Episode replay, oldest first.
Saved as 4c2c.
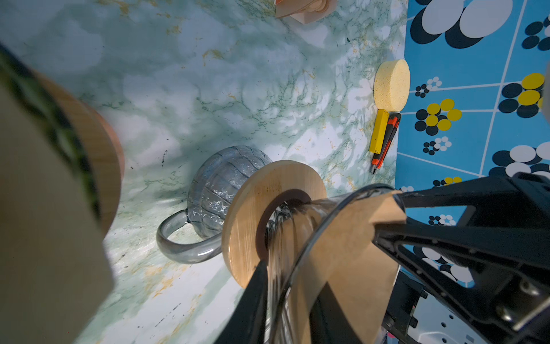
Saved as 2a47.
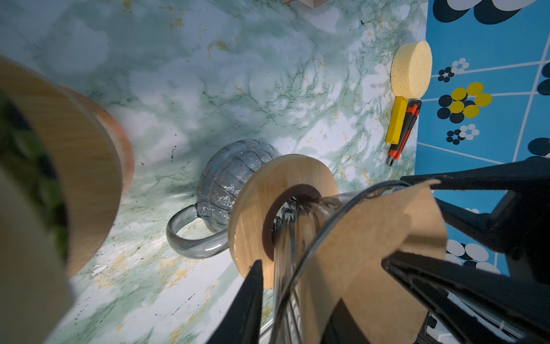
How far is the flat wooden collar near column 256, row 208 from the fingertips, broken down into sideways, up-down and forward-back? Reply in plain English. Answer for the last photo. You'd move 1.9 cm to the left, 0.4 cm up and 3.8 cm forward.
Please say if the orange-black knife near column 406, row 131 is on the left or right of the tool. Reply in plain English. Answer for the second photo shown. For the orange-black knife near column 406, row 131, it's right.
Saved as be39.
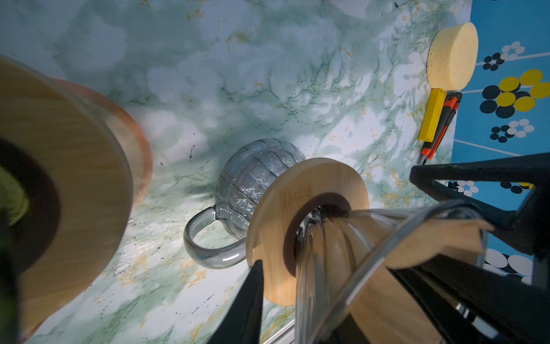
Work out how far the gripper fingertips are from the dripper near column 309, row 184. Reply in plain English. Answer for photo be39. Approximately 4.7 cm.
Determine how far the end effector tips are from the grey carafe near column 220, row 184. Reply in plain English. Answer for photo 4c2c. Something like 10.8 cm.
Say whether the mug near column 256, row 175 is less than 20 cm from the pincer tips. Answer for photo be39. yes
